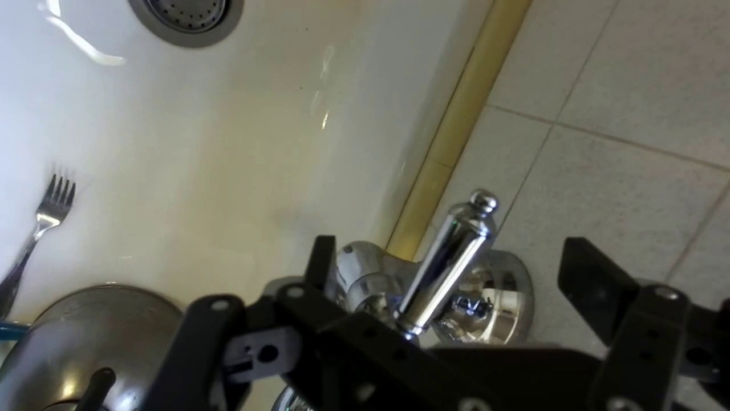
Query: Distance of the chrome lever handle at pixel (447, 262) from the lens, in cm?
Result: The chrome lever handle at pixel (447, 262) sits about 15.5 cm away.
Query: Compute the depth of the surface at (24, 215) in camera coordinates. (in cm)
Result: It's about 45.6 cm away.
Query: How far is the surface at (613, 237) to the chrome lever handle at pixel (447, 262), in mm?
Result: Close to 95 mm.
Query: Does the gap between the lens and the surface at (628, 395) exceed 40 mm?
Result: yes
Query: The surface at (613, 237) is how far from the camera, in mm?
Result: Somewhere near 196 mm.
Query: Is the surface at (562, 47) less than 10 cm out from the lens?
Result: no
